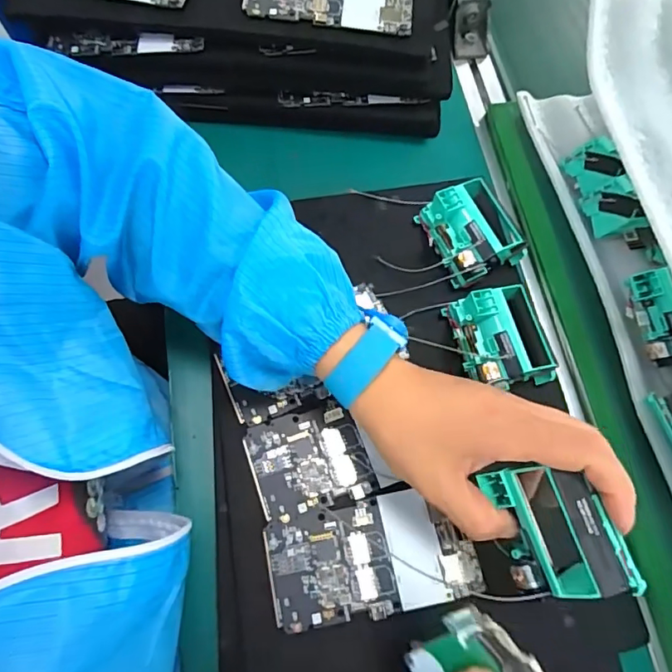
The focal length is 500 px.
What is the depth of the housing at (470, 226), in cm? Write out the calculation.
Opposite edges: (437, 190), (486, 274)
Real size ≈ 7.4 cm
Size in pixels = √((486 - 437)² + (274 - 190)²) = 97 px
Depth = focal length · real size / size in pixels = 500 · 7.4 / 97 = 38.1 cm
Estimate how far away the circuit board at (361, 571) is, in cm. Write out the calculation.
Opposite edges: (270, 585), (474, 547)
Real size ≈ 13.2 cm
Size in pixels = √((474 - 270)² + (585 - 547)²) = 208 px
Depth = focal length · real size / size in pixels = 500 · 13.2 / 208 = 31.7 cm
